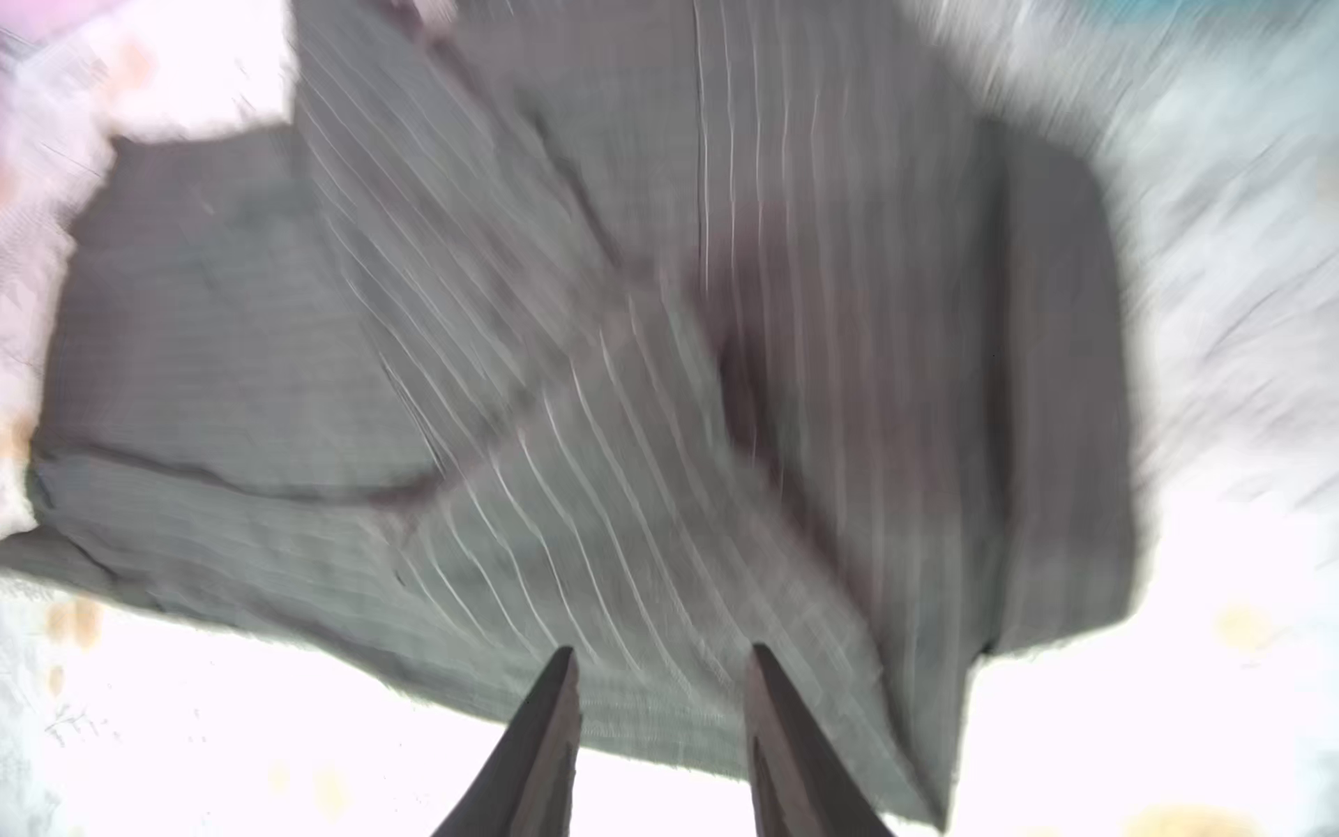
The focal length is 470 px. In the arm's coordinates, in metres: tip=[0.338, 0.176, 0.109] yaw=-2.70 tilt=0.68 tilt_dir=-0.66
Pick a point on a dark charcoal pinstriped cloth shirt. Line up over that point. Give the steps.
Dark charcoal pinstriped cloth shirt: pixel (457, 309)
Going straight down, the gripper lands at: (741, 574)
Error right in the image ≈ -0.139 m
Error up in the image ≈ 0.115 m
Image right, in the arm's axes = (cos(yaw), sin(yaw)) = (cos(-2.70), sin(-2.70)) = (-0.904, -0.427)
Image up, in the arm's axes = (-sin(yaw), cos(yaw)) = (0.427, -0.904)
Move = error right × image right + error up × image up = -0.139 × (-0.904, -0.427) + 0.115 × (0.427, -0.904) = (0.175, -0.045) m
New position = tip + move = (0.338, 0.176) + (0.175, -0.045) = (0.513, 0.131) m
Length of the move = √(0.175² + (-0.045)²) = 0.181 m
Lined up to begin with (within 0.02 m)? 0.181 ≥ 0.02, so no
